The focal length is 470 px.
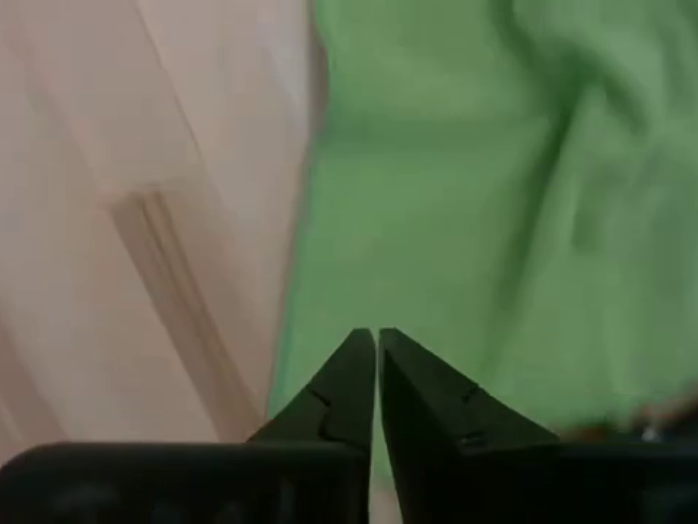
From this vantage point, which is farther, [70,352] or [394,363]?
[70,352]

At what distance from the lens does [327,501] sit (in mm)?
36

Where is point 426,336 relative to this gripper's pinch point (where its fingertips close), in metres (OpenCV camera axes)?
(0.029, 0.016, 0.110)

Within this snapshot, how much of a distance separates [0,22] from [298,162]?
0.409 feet

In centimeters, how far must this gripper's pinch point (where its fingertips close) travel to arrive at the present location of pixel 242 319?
10.6

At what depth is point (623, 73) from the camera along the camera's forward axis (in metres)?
0.229

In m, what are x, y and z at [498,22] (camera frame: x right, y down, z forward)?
(0.067, -0.108, 0.215)

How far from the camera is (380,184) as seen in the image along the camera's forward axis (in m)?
0.207

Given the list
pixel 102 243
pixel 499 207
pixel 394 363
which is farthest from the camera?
pixel 499 207

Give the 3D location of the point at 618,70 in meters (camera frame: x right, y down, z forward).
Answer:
(0.127, -0.090, 0.228)

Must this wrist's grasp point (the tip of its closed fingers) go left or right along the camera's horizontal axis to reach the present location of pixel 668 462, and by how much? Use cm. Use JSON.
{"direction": "right", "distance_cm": 1.8}

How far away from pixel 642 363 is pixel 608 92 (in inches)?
5.35

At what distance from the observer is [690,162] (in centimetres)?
24.5

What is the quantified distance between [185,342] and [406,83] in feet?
0.482

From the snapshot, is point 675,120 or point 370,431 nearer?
point 370,431

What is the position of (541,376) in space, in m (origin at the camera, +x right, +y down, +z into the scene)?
(0.094, 0.056, 0.235)

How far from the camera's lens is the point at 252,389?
0.204 meters

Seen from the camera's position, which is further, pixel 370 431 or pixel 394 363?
pixel 394 363

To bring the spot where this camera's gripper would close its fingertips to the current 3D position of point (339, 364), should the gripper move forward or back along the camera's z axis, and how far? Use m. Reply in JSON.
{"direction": "back", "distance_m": 0.025}

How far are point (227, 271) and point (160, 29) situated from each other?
3.98 inches

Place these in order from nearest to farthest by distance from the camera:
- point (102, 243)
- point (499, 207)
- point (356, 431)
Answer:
1. point (356, 431)
2. point (102, 243)
3. point (499, 207)

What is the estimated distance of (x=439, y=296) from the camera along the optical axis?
22.0 cm

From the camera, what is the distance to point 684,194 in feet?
0.804

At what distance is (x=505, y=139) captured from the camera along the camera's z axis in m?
0.221

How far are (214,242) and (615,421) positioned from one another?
0.720ft

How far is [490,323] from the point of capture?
227 mm

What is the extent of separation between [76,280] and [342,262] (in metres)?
0.110
